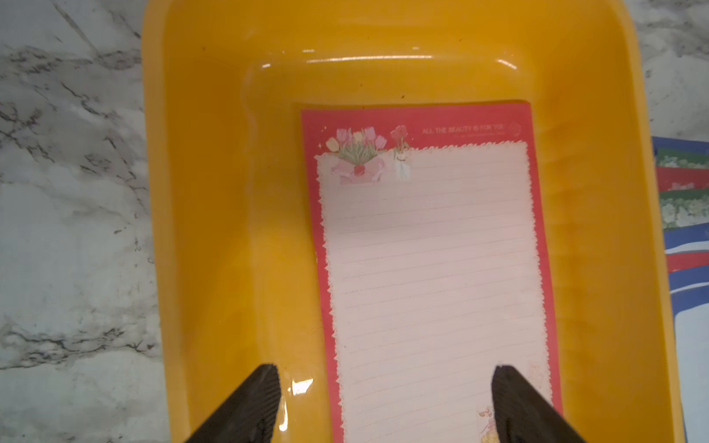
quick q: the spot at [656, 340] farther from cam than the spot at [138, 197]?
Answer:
No.
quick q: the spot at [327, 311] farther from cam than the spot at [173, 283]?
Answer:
Yes.
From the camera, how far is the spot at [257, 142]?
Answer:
Roughly 0.19 meters.
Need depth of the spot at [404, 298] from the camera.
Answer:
Roughly 0.19 meters.
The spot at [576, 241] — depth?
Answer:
Roughly 0.18 meters.
